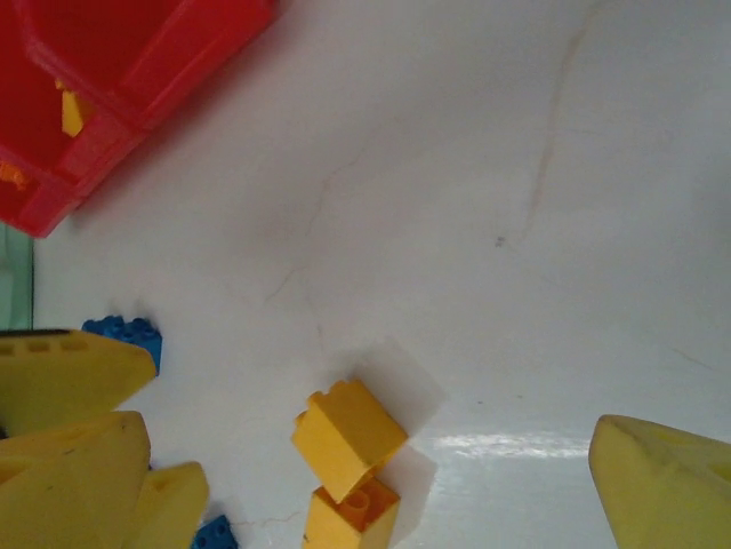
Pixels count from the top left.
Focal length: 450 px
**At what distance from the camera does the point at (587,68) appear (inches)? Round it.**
6 in

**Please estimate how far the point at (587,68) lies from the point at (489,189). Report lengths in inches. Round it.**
2 in

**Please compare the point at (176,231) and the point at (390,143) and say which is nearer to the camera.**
the point at (390,143)

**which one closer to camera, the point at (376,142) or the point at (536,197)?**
the point at (536,197)

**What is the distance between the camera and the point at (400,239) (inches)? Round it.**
8 in

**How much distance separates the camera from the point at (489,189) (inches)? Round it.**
7 in

